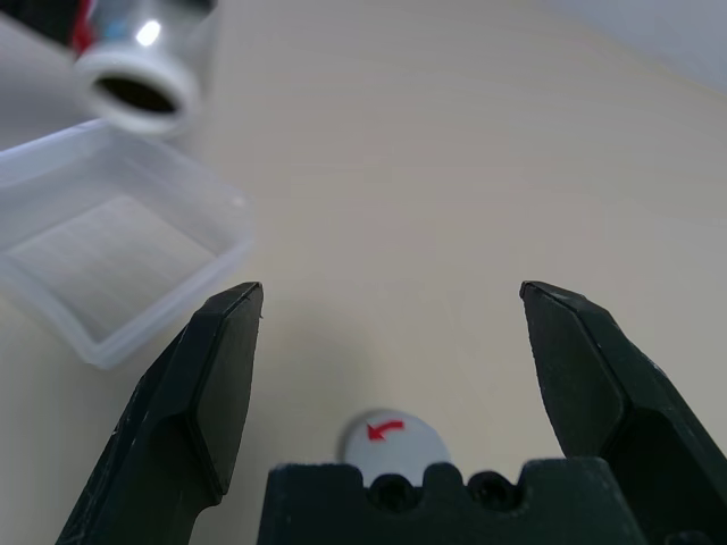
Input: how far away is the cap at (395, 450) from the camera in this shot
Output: The camera is 18.9 cm from the cap at (395, 450).
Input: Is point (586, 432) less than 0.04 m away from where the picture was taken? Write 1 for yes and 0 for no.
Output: 0
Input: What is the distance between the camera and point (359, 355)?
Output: Roughly 22.7 cm from the viewpoint.
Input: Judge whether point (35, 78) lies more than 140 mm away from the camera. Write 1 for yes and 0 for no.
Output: 1
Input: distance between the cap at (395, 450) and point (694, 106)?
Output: About 70.7 cm.
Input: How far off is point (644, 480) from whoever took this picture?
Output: 7.6 cm, roughly.
